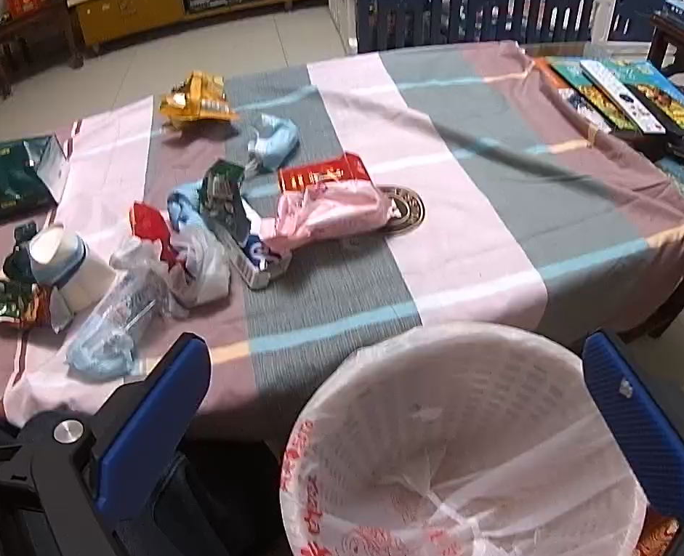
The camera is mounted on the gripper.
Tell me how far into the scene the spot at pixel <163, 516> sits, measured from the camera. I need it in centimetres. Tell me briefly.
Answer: It's roughly 31.5 cm from the lens.
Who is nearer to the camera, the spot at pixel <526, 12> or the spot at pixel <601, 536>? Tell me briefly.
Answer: The spot at pixel <601, 536> is nearer.
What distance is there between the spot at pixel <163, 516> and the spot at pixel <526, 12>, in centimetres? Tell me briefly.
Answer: I'd say 199.3 cm.
